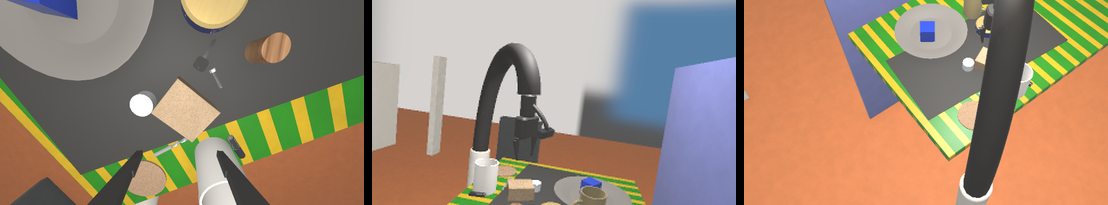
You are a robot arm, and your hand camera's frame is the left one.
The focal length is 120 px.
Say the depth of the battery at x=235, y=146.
0.232 m
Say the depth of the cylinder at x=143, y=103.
0.196 m
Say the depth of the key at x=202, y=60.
0.196 m
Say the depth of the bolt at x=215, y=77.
0.201 m
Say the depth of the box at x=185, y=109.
0.182 m
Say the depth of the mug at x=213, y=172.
0.169 m
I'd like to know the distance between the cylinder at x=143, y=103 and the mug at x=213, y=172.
0.144 m
